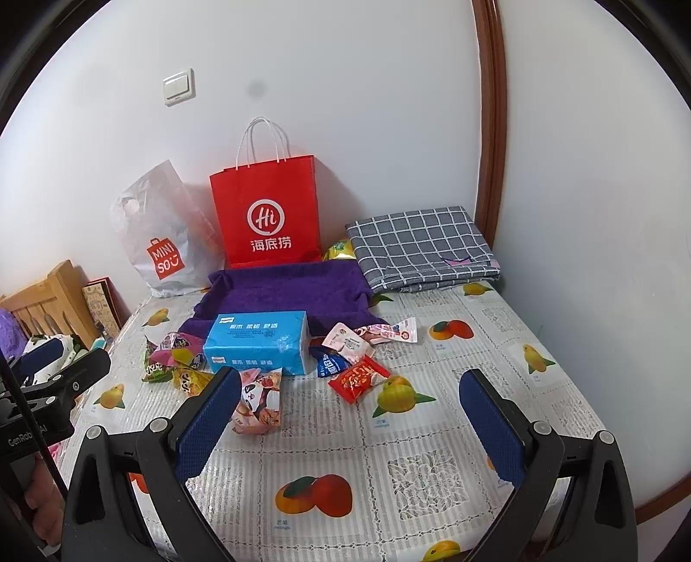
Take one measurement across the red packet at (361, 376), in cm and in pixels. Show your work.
Real span ≈ 7.1 cm
Opposite edges: (338, 395), (379, 364)
Span in pixels = sqrt((379 - 338)^2 + (395 - 364)^2) = 51 px
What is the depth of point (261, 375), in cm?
35.2
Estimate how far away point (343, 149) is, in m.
0.578
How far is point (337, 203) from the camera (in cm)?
65.5
